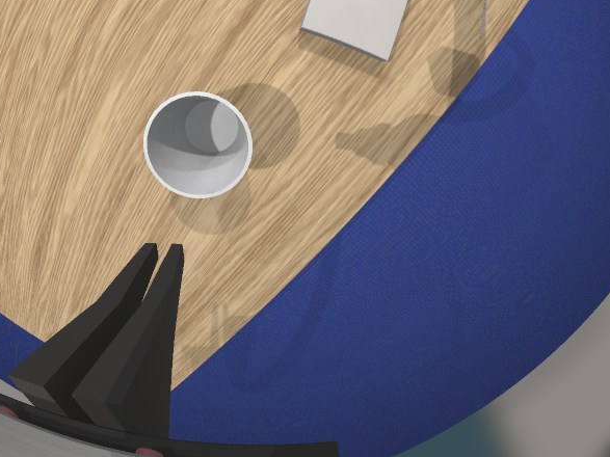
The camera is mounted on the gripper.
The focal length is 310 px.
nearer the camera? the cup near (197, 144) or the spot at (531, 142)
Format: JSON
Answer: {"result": "cup near (197, 144)"}
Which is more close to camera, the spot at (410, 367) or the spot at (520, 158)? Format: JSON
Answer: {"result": "spot at (520, 158)"}
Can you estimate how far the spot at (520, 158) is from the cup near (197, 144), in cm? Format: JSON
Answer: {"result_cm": 178.5}
